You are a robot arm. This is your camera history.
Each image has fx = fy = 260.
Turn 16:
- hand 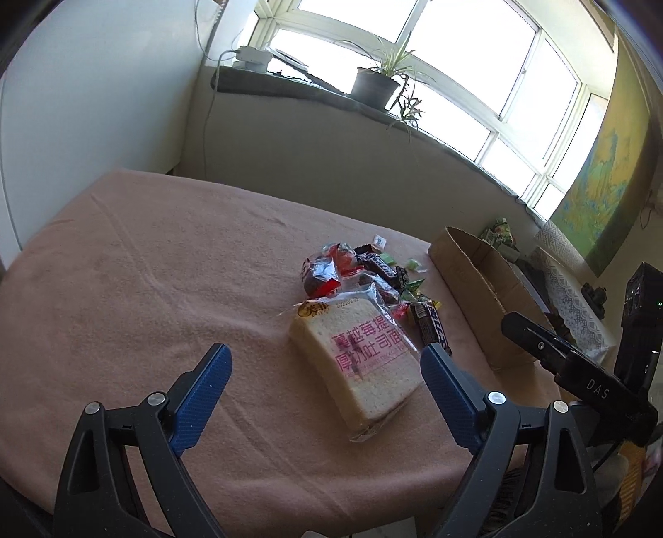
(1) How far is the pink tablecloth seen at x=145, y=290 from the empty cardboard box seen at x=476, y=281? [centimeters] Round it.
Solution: Best guess: 39 cm.
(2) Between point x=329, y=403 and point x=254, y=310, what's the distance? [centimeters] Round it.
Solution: It comes to 11 cm.
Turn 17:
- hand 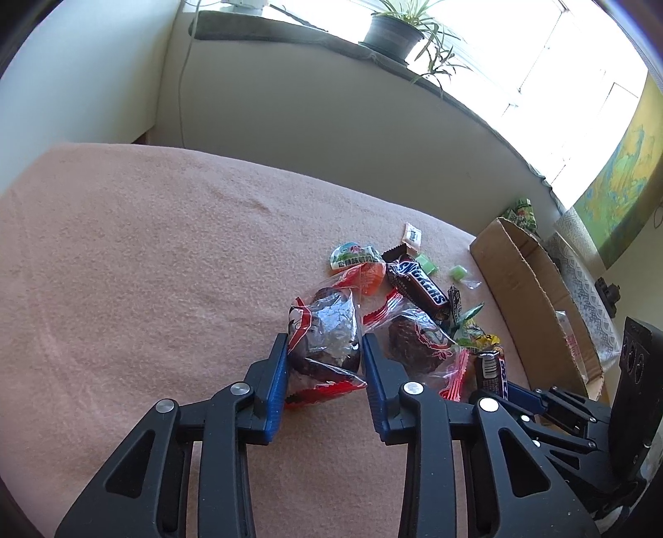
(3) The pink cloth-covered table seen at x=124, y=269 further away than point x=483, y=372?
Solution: no
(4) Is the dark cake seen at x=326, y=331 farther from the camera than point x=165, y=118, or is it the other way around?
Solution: point x=165, y=118
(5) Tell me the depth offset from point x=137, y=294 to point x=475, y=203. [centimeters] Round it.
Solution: 65 cm.
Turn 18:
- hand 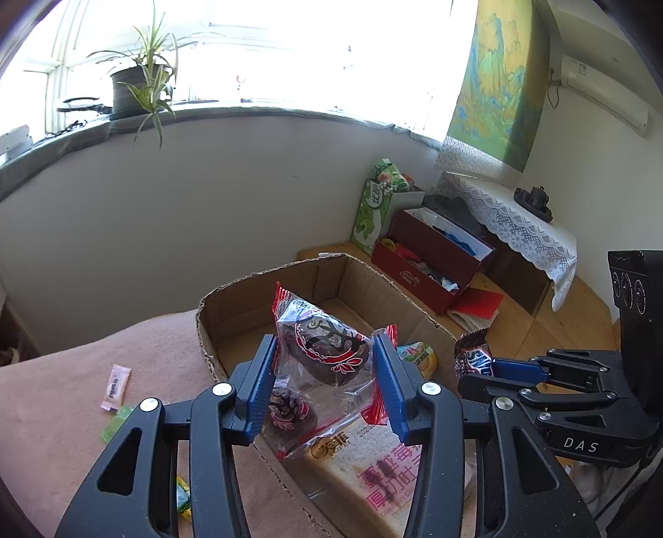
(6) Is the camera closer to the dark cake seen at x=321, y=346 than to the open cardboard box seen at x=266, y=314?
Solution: yes
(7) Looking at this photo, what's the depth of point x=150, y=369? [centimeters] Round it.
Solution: Close to 18 cm.
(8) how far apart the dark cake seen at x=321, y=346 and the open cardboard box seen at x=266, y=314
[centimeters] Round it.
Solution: Around 15 cm.
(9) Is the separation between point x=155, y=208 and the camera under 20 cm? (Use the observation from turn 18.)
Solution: no
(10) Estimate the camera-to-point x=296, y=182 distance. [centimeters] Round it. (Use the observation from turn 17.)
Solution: It's 25 cm away.
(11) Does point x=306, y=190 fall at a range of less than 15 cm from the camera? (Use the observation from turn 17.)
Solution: no
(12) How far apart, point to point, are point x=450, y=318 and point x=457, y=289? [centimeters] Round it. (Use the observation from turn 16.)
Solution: About 5 cm.
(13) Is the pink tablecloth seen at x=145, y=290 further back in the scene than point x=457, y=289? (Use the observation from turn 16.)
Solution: no
